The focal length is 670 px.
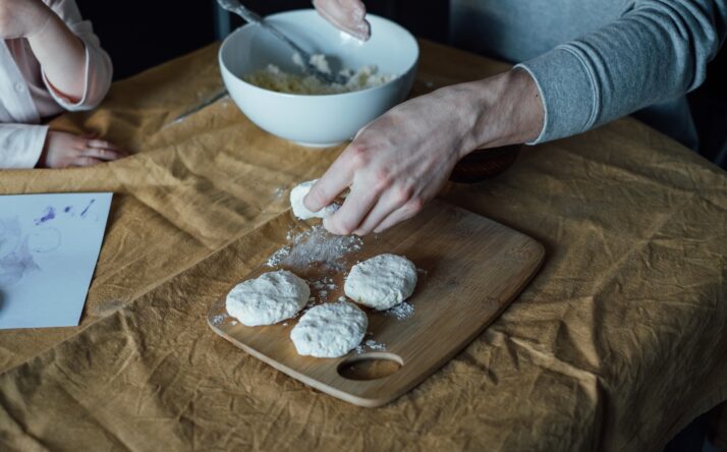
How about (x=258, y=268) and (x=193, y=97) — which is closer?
(x=258, y=268)

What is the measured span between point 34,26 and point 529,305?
3.10 ft

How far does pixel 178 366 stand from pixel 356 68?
78cm

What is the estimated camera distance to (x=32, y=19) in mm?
1148

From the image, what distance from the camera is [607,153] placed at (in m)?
1.21

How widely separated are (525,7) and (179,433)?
1163mm

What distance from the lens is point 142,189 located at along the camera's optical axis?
1.14 meters

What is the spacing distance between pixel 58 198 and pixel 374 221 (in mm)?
557

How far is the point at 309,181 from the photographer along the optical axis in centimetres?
107

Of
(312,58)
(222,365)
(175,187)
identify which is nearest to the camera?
(222,365)

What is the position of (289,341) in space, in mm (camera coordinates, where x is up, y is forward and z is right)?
(-143, 830, -91)

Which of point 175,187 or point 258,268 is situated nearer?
point 258,268

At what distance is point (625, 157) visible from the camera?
1.20 m

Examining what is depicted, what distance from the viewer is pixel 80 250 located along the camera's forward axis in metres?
1.00

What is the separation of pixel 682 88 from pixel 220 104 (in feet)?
2.79

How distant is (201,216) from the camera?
1.08m

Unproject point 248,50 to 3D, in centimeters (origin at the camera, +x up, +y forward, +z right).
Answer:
(34, 132, -22)

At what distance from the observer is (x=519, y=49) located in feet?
5.06

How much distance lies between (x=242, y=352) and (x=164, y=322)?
0.40 feet

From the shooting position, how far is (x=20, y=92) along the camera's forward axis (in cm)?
126

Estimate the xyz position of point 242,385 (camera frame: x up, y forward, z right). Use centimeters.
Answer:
(-19, 79, -14)

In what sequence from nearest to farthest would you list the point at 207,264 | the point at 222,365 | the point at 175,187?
the point at 222,365 → the point at 207,264 → the point at 175,187

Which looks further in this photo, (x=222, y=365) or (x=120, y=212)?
(x=120, y=212)
